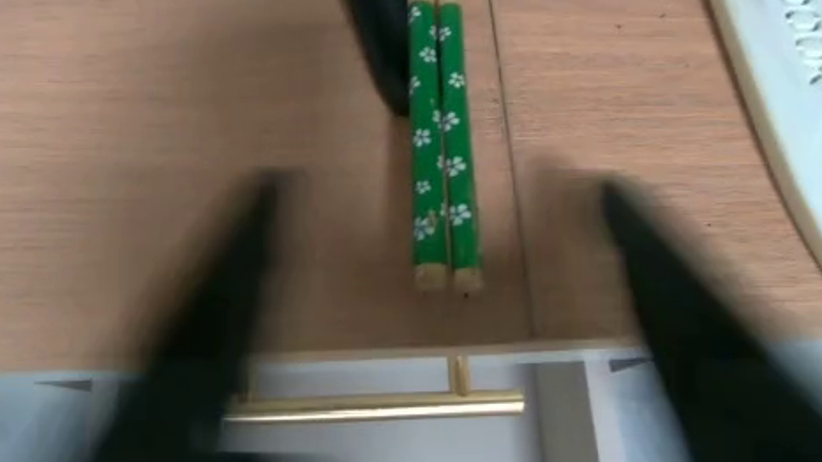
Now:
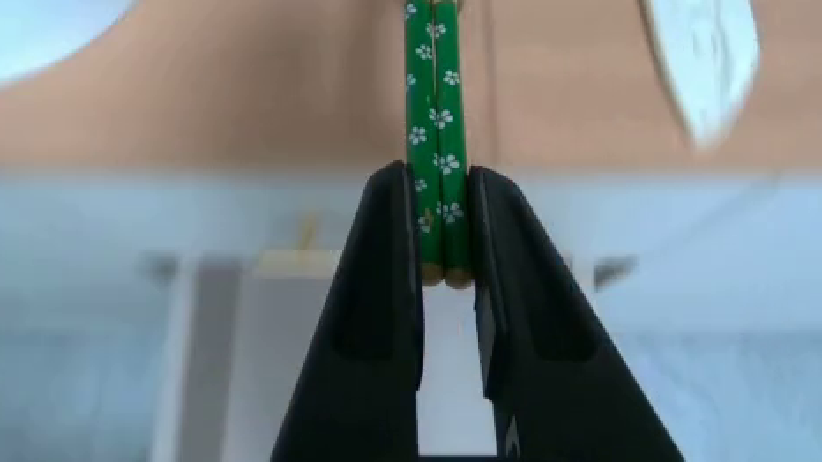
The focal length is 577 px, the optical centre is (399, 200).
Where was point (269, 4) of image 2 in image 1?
[172, 76]
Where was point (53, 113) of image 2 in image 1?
out of view
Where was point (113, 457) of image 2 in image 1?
out of view
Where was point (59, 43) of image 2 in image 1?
out of view
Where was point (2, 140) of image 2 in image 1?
out of view
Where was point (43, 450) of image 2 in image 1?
out of view
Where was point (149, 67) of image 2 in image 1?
out of view
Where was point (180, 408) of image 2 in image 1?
out of view
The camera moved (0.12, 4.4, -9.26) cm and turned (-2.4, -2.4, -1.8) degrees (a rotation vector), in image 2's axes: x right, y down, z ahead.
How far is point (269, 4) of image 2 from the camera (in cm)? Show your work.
Match in image 1: (172, 76)
Lens distortion: small
With the camera's turn undone = (172, 76) rotated by (2.4, 2.4, 1.8) degrees = (202, 46)
Disparity in x = 202 - 269 = -67 px
Pixels from centre = 202 - 399 = -197 px
Depth = (focal length × move right - pixels from centre × move ahead) / disparity = (577 × 0.12 - (-197) × (-9.26)) / (-67) = (69.24 - 1824.22) / (-67) = -1754.98 / (-67) = 26.2 cm
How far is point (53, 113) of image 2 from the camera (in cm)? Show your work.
Match in image 1: out of view, so can't triangulate
Estimated depth ≈ 24.0 cm
